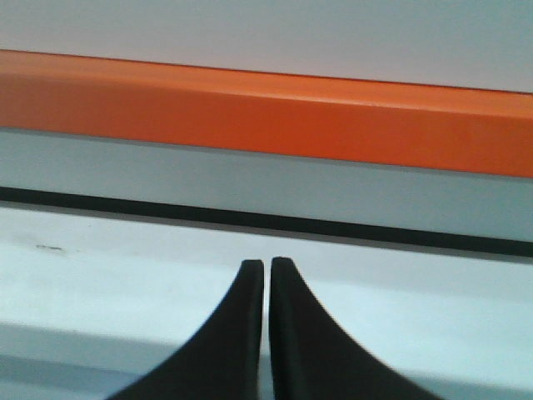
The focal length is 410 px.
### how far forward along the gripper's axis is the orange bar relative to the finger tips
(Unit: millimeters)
The orange bar is 35 millimeters ahead.

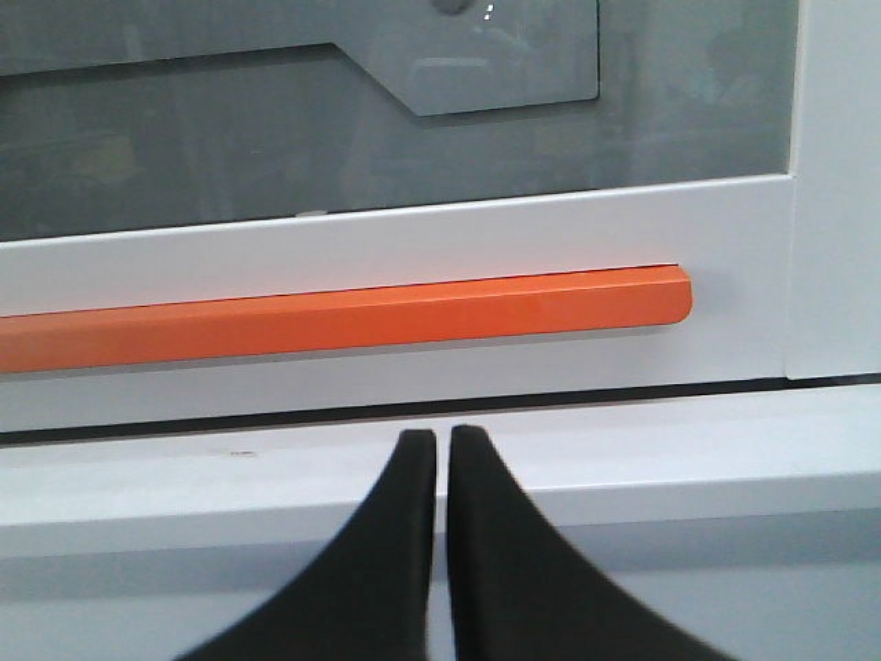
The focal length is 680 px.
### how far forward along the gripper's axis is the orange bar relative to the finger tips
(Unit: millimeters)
The orange bar is 194 millimeters ahead.

